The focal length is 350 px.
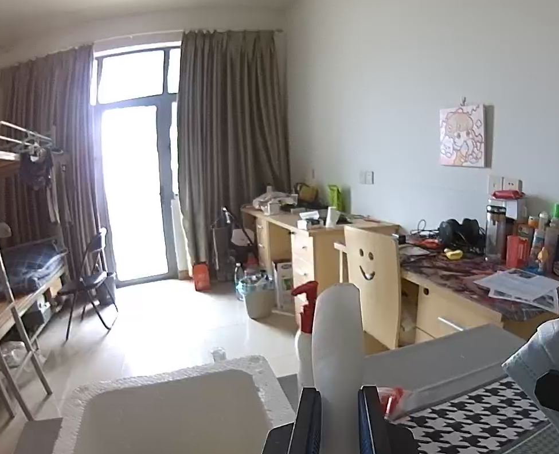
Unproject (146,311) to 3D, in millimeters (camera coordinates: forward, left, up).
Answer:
(2895, 1187, -681)

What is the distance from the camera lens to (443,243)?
1366 millimetres

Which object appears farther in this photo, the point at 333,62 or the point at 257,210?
the point at 257,210

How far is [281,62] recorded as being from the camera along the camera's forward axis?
375.7cm

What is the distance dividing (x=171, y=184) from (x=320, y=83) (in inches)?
73.36

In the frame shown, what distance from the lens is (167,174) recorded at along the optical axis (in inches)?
146.41

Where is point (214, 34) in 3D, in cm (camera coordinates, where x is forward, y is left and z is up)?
(349.4, 79.4, 218.3)

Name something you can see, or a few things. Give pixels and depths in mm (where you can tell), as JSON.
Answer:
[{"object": "houndstooth-covered counter", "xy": [479, 429], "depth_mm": 339}, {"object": "red-capped spray bottle", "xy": [305, 332]}, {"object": "white foam box", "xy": [163, 423], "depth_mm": 248}, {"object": "white foam strip", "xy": [336, 366], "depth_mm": 121}]

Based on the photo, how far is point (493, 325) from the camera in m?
0.628

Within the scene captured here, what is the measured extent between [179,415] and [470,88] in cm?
170.3

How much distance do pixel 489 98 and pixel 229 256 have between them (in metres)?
2.608

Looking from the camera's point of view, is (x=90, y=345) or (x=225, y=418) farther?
(x=90, y=345)

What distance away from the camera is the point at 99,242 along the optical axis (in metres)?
2.602

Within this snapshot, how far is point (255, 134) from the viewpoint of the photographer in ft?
12.499

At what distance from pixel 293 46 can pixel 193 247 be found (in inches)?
94.42

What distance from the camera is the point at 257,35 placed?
3647mm

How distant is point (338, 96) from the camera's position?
2.676m

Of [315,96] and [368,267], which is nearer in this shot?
[368,267]
